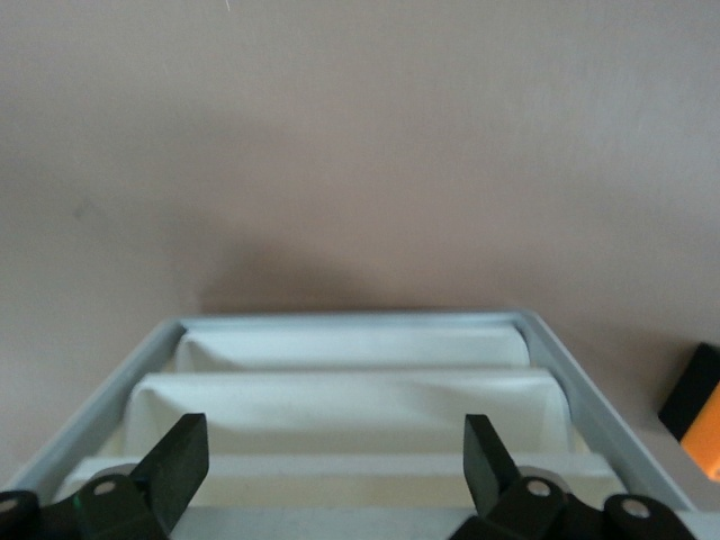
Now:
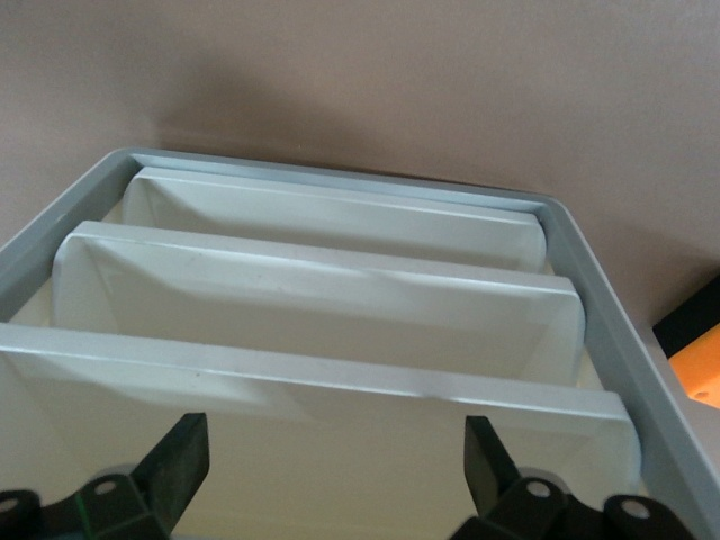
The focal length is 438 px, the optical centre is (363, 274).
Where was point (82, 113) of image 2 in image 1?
[141, 294]
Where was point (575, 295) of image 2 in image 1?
[554, 383]
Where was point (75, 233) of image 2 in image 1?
[141, 383]
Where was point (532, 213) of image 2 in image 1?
[511, 324]
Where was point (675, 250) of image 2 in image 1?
[646, 338]
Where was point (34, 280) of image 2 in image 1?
[109, 426]
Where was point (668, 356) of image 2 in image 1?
[678, 439]
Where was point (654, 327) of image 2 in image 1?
[659, 414]
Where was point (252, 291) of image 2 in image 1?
[284, 418]
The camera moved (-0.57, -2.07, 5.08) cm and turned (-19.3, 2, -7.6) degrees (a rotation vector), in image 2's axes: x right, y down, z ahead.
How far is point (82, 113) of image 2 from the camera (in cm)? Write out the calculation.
Match in image 1: (141, 294)
Lens distortion: small
With the camera's turn undone = (141, 294) rotated by (19.3, -2, 7.6) degrees = (118, 108)
Shift in x = 118 - 82 = 36 px
Pixels from centre = 118 - 363 = -245 px
Depth = (focal length · move right - pixels from centre · move ahead) / shift = (438 · (-0.57) - (-245) · 5.08) / 36 = (-249.66 - (-1244.6)) / 36 = 994.94 / 36 = 27.6 cm
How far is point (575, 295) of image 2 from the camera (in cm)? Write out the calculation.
Match in image 1: (554, 383)
Lens distortion: small
With the camera's turn undone = (554, 383) rotated by (19.3, -2, 7.6) degrees = (524, 255)
Shift in x = 524 - 575 = -51 px
Pixels from centre = 524 - 363 = 161 px
Depth = (focal length · move right - pixels from centre · move ahead) / shift = (438 · (-0.57) - 161 · 5.08) / (-51) = (-249.66 - 817.88) / (-51) = -1067.54 / (-51) = 20.9 cm
